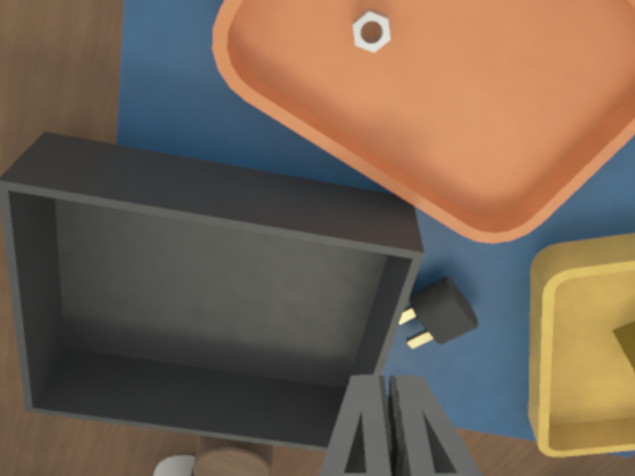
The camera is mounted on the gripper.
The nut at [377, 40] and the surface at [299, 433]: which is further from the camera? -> the surface at [299, 433]
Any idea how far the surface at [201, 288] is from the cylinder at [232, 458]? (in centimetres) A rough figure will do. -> 13 cm
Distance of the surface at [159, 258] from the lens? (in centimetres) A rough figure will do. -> 36 cm
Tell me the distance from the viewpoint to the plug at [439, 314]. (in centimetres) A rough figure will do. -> 35 cm
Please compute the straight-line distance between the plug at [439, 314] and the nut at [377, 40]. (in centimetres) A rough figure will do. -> 16 cm
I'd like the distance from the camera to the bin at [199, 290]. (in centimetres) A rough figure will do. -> 37 cm
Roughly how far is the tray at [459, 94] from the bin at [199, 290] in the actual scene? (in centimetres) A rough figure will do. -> 19 cm
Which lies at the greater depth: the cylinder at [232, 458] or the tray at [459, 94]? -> the cylinder
